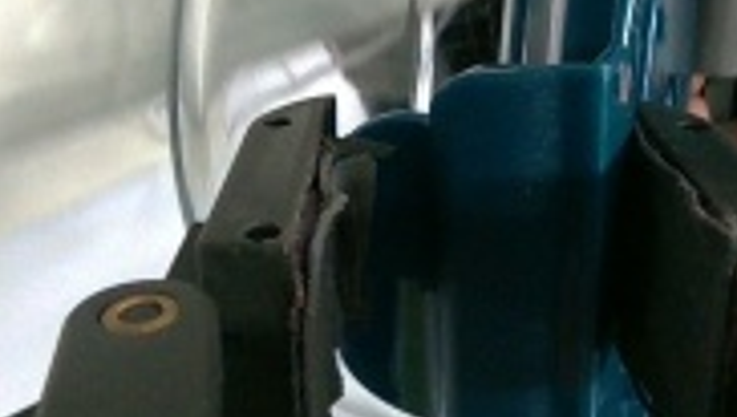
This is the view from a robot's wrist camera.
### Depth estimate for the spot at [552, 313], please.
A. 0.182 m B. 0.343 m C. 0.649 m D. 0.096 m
D

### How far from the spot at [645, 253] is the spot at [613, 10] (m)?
0.029 m.

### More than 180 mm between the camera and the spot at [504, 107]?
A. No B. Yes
A

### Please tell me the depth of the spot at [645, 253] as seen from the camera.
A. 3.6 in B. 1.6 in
A

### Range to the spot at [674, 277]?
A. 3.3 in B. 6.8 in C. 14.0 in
A

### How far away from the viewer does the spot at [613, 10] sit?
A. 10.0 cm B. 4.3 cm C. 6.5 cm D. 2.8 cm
A

